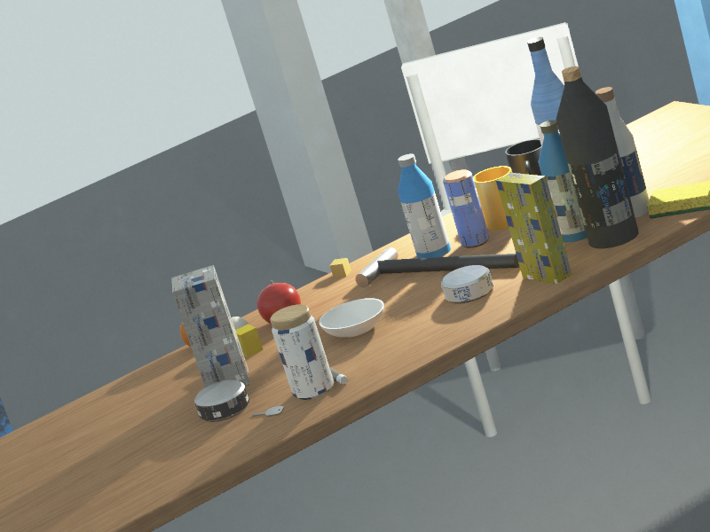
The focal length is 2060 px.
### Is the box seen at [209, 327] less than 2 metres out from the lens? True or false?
false

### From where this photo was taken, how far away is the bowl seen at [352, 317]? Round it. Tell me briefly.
Close to 3.5 metres.

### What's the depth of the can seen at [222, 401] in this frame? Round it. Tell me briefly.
About 3.3 metres from the camera.

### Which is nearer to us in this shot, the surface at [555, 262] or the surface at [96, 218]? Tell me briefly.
the surface at [555, 262]

